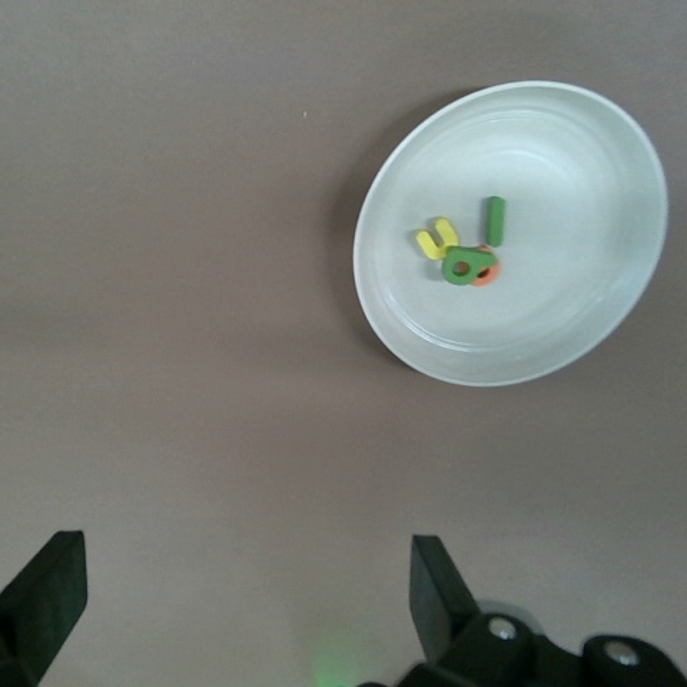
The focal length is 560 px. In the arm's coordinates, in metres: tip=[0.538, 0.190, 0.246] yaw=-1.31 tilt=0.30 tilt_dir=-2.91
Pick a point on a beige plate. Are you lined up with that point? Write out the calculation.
Beige plate: at (513, 234)
Where the gripper would land: (273, 286)
Offset right in the picture ≈ 0.162 m
Offset up in the picture ≈ 0.038 m
Picture right, in the arm's axes = (cos(yaw), sin(yaw)) = (cos(-1.31), sin(-1.31)) = (0.258, -0.966)
Picture up, in the arm's axes = (-sin(yaw), cos(yaw)) = (0.966, 0.258)
Move = offset right · picture right + offset up · picture up = 0.162 · (0.258, -0.966) + 0.038 · (0.966, 0.258) = (0.079, -0.147) m
Goal = tip + move = (0.538, 0.190) + (0.079, -0.147) = (0.617, 0.043) m
Distance to move = √(0.079² + (-0.147)²) = 0.167 m
Lined up (within 0.02 m)? 0.167 ≥ 0.02, so no
